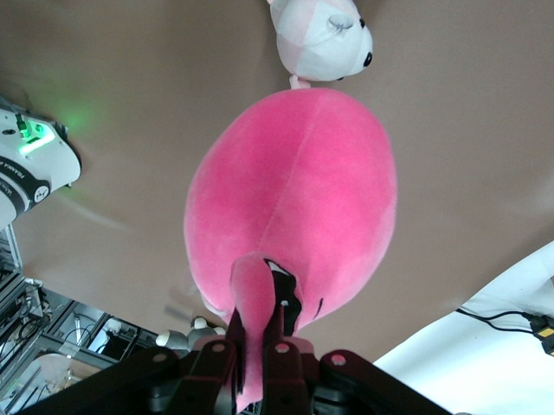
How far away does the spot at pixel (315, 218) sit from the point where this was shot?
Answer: The depth is 18.4 centimetres.
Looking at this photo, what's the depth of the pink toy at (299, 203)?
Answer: About 18.3 centimetres.
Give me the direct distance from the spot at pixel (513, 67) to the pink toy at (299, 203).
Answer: Somewhere around 47.4 centimetres.
